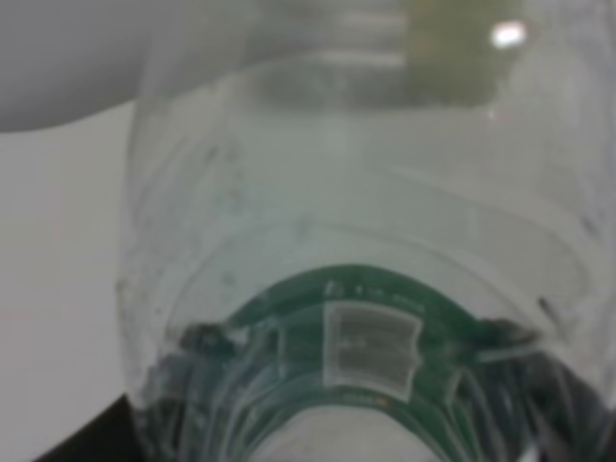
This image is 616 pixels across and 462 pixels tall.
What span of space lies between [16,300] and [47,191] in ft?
0.288

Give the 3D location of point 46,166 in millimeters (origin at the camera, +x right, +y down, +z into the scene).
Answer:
(-171, -40, 389)

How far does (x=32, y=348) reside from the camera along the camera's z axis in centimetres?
29.5

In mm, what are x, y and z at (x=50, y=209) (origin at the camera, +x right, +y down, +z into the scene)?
(-157, -11, 361)

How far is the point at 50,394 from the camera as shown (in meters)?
0.282

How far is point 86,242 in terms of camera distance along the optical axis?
344 mm

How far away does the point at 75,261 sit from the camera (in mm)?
333

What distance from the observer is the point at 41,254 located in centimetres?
33.4

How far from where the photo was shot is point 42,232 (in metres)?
0.347

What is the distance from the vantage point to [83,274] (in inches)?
12.89

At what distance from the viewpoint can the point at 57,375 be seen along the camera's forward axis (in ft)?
0.947

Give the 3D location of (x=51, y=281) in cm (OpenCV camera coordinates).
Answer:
(-13.9, 2.9, 32.1)

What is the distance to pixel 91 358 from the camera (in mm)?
296
